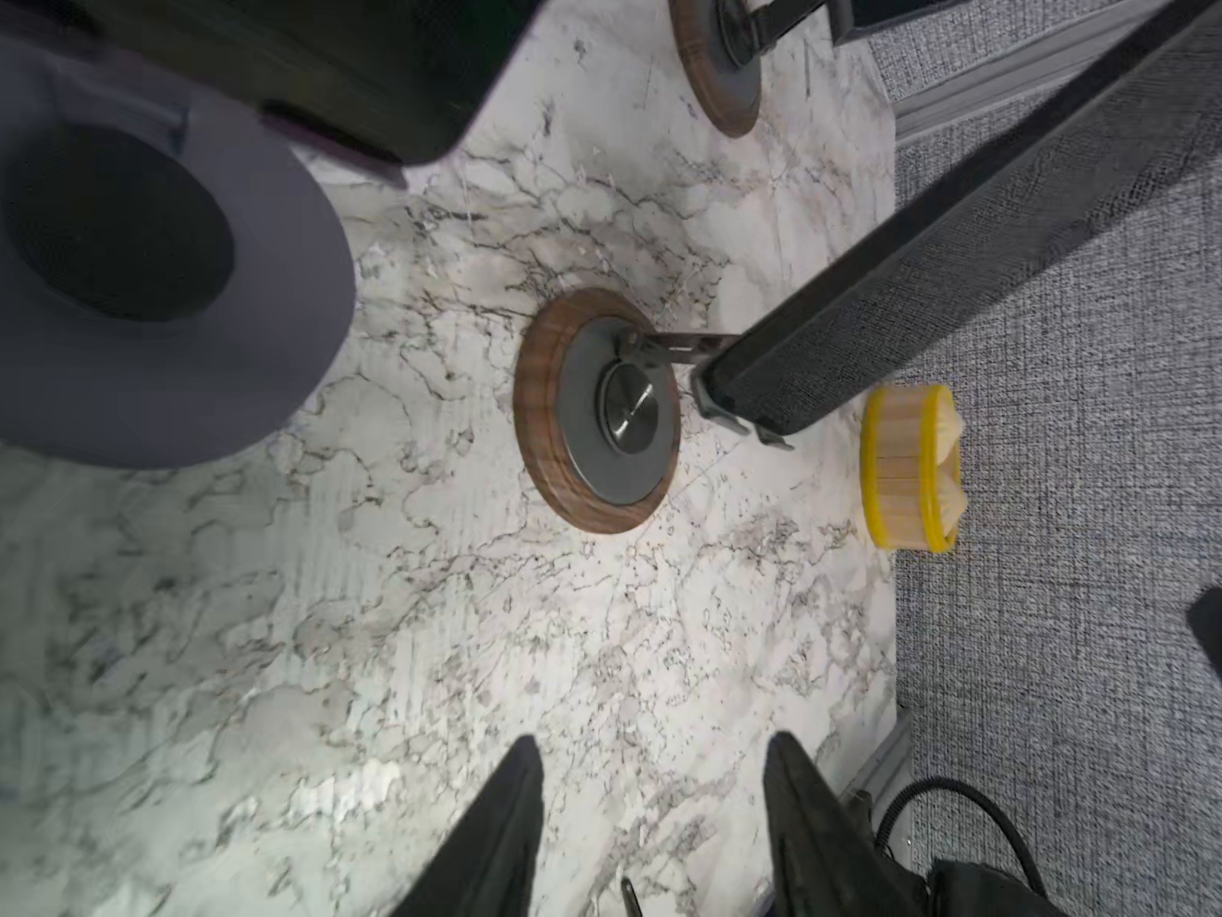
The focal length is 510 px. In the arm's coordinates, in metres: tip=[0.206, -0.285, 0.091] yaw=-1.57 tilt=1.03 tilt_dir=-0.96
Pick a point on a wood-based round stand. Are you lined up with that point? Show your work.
Wood-based round stand: at (572, 310)
Where the gripper would land if lowered straight down: (406, 665)
Gap right in the image ≈ 0.056 m
Gap up in the image ≈ 0.109 m
Image right, in the arm's axes = (cos(yaw), sin(yaw)) = (cos(-1.57), sin(-1.57)) = (0.001, -1.000)
Image up, in the arm's axes = (-sin(yaw), cos(yaw)) = (1.000, 0.001)
Move = gap right * image right + gap up * image up = 0.056 * (0.001, -1.000) + 0.109 * (1.000, 0.001) = (0.109, -0.056) m
New position = tip + move = (0.206, -0.285) + (0.109, -0.056) = (0.315, -0.341) m
Length of the move = sqrt(0.109^2 + (-0.056)^2) = 0.123 m
Lined up (within 0.02 m)? 0.123 >= 0.02, so no
